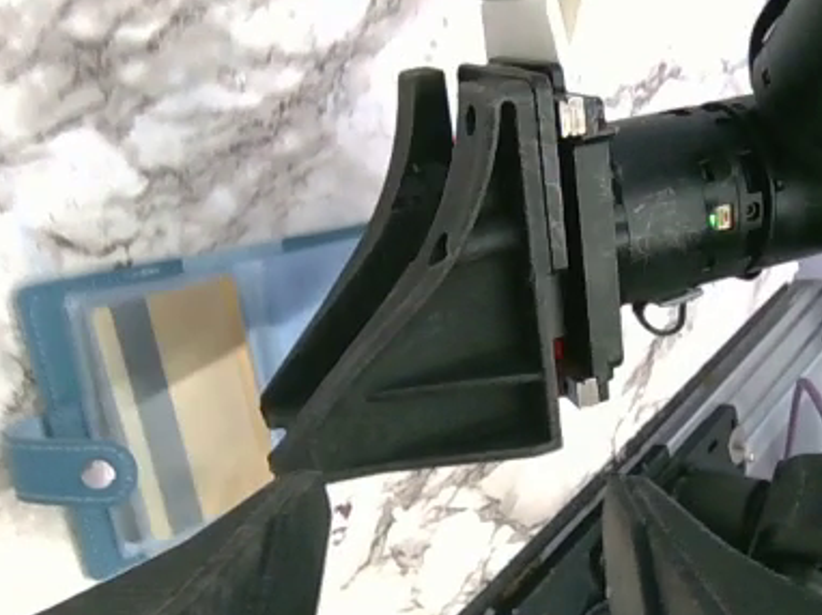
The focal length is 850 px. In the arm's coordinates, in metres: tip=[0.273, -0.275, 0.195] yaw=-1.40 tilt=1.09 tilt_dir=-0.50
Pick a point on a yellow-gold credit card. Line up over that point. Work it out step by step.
Yellow-gold credit card: pixel (209, 379)
Spot straight below the gripper: (35, 405)
Gap right in the image ≈ 0.058 m
Gap up in the image ≈ 0.004 m
Image right, in the arm's axes = (cos(yaw), sin(yaw)) = (cos(-1.40), sin(-1.40)) = (0.170, -0.985)
Image up, in the arm's axes = (-sin(yaw), cos(yaw)) = (0.985, 0.170)
Move = gap right * image right + gap up * image up = 0.058 * (0.170, -0.985) + 0.004 * (0.985, 0.170) = (0.014, -0.056) m
Target = tip + move = (0.273, -0.275) + (0.014, -0.056) = (0.287, -0.331) m
Length of the move = sqrt(0.014^2 + (-0.056)^2) = 0.058 m
Lined up before the move (within 0.02 m)? 0.058 >= 0.02, so no
